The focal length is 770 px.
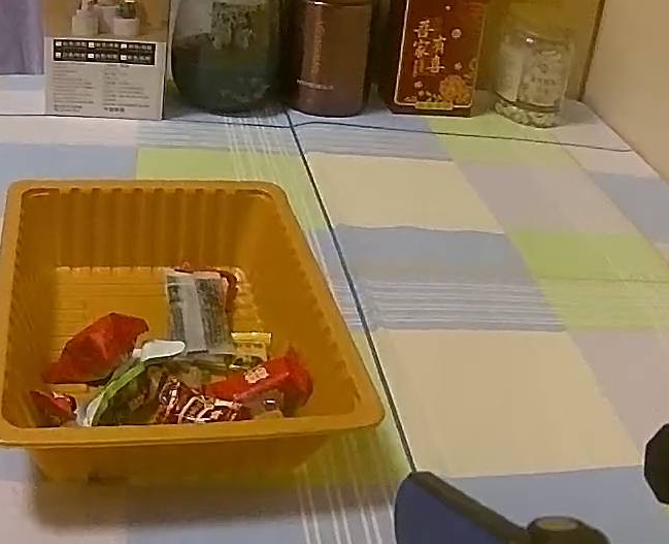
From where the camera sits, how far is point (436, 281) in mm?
644

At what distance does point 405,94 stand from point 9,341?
2.071 ft

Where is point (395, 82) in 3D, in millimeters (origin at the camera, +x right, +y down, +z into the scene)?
(79, -226, 908)

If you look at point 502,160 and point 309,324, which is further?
point 502,160

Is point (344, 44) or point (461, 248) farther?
point (344, 44)

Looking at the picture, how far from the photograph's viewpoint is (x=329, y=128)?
0.867 meters

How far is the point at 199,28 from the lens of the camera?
81.2 centimetres

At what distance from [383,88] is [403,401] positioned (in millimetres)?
527

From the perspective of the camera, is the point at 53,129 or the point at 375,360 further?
the point at 53,129

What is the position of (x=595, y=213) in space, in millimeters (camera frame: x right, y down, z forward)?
(285, -63, 798)

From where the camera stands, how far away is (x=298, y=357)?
494 mm

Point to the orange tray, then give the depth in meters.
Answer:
[0,309], 0.421 meters

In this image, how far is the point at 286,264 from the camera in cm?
54.5

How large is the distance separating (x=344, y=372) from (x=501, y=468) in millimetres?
129

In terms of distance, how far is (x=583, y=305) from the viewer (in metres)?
0.649

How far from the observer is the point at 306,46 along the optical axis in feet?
2.816

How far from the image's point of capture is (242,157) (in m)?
0.776

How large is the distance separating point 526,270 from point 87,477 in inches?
17.02
